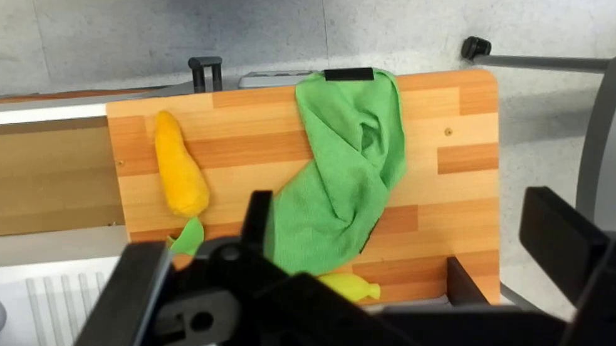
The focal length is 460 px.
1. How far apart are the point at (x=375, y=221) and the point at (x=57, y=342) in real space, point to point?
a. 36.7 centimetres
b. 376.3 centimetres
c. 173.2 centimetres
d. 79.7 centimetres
a
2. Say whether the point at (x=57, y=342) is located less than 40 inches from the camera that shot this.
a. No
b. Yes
b
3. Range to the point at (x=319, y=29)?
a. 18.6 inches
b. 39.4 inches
b
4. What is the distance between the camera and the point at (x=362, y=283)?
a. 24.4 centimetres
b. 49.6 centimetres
b
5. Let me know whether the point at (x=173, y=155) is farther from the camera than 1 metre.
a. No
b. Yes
a
